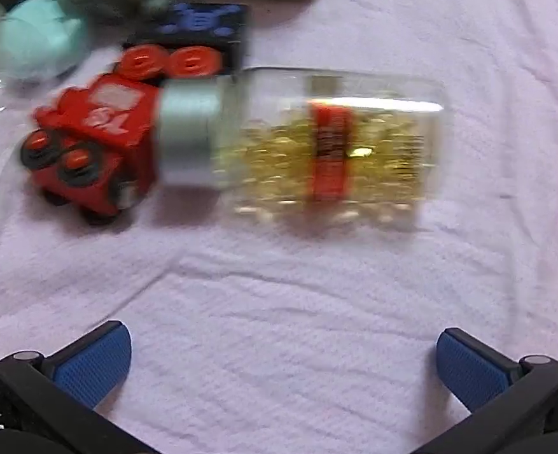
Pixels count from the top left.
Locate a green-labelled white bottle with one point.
No green-labelled white bottle in view.

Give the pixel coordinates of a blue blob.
<44, 44>

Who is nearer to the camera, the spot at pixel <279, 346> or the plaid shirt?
Not in this picture.

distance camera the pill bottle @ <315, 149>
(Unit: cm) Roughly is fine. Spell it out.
Fourteen centimetres.

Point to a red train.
<92, 139>

